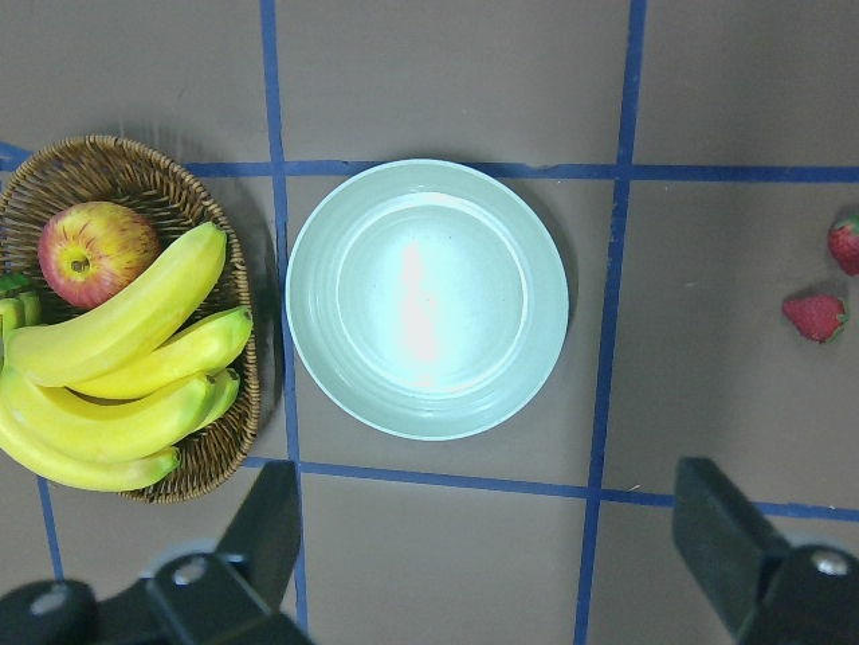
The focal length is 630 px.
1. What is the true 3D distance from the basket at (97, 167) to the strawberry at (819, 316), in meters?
0.495 meters.
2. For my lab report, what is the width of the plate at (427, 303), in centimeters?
19.6 centimeters.
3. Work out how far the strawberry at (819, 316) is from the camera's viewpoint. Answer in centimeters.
39.1 centimeters.
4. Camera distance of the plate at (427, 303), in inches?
17.7 inches.
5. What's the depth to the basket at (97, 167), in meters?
0.445 meters.
